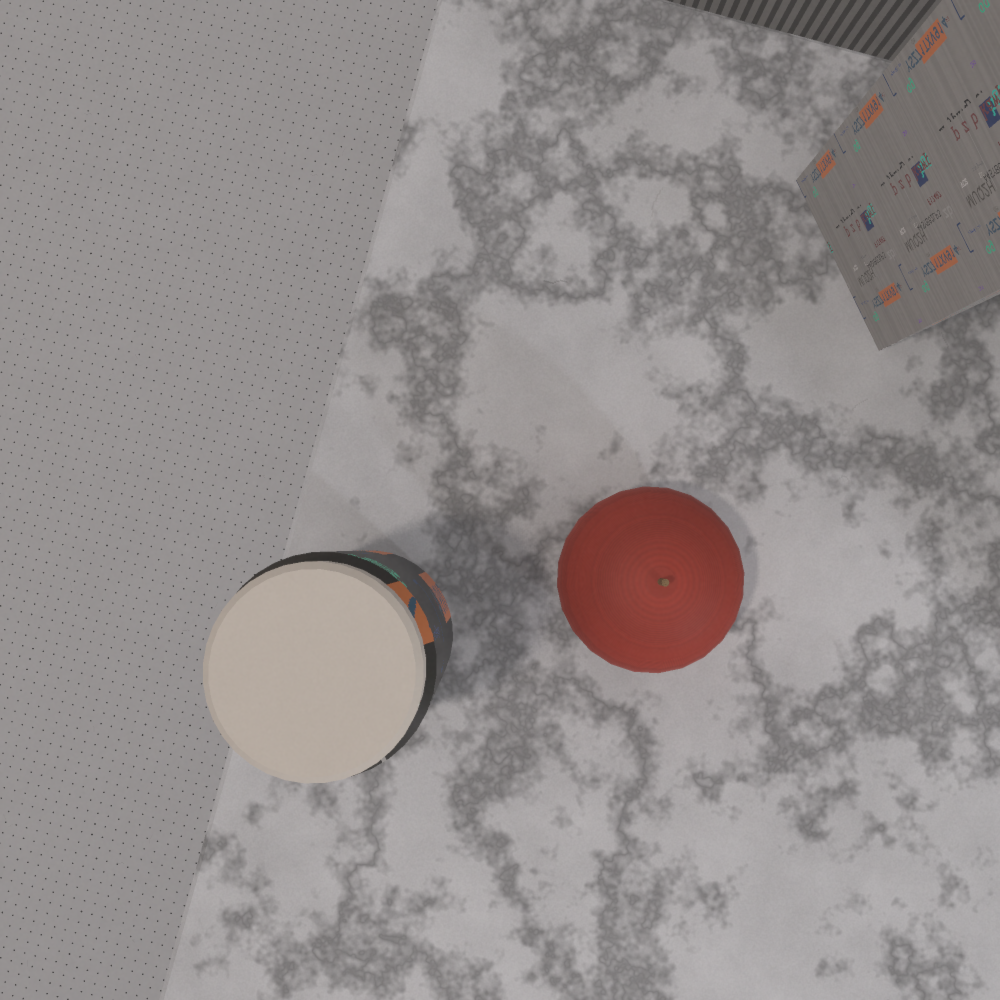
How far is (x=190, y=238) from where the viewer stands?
1.164 metres

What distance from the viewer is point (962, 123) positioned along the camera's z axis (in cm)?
33.4

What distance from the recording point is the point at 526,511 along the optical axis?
467 mm

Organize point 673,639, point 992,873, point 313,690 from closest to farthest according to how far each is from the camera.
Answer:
point 313,690
point 673,639
point 992,873

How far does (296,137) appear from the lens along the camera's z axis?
116.7 cm

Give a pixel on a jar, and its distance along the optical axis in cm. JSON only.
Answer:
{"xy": [327, 663], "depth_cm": 32.0}

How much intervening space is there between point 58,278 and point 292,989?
0.881 metres

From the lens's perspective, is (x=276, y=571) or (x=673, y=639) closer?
(x=276, y=571)

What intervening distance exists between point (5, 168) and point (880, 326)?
981 millimetres

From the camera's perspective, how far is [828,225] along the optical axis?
1.511 ft

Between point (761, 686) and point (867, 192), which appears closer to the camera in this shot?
point (867, 192)

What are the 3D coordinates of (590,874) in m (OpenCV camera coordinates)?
(0.035, 0.145, 0.462)

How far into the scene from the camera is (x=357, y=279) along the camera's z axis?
1.162 metres

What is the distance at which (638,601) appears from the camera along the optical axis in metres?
0.405

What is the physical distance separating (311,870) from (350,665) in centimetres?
17.6

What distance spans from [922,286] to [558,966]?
28.5 cm

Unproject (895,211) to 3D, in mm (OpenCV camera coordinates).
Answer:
(132, -96, 399)

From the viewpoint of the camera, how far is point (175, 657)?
1.148 m
